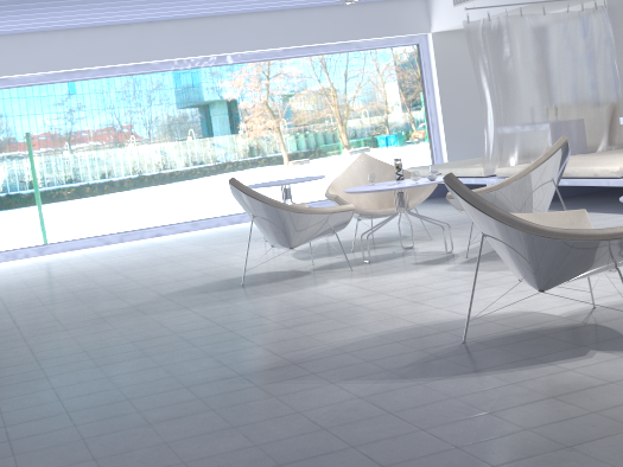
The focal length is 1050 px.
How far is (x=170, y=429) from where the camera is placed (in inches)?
155

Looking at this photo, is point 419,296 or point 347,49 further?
point 347,49

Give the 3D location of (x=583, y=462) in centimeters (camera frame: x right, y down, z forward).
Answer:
(77, 65, 301)

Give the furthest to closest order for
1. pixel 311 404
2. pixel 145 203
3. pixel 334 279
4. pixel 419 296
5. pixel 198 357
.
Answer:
1. pixel 145 203
2. pixel 334 279
3. pixel 419 296
4. pixel 198 357
5. pixel 311 404

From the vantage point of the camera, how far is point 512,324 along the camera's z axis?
4.95 metres

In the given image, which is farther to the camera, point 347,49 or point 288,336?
point 347,49

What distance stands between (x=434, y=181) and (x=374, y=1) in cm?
590

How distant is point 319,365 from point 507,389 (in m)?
1.03

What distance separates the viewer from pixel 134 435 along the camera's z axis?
3934 mm

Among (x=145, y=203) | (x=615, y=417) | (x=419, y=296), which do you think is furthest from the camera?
(x=145, y=203)

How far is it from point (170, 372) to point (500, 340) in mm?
1512

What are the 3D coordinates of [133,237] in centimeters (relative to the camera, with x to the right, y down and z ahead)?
(-203, 4, 1206)

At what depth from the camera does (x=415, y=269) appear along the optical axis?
704 cm

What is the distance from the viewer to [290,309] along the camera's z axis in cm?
614

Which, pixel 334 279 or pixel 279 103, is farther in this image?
pixel 279 103

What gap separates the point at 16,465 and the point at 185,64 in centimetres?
886

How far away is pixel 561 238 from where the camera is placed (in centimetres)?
425

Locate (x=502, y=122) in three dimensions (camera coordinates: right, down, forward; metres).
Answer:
(1.88, -1.09, 10.30)

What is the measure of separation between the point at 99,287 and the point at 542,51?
4975mm

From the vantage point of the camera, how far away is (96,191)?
13517 mm

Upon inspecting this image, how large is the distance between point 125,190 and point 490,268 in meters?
7.86

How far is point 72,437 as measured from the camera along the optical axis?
4019 millimetres

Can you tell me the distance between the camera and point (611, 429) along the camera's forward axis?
10.7ft
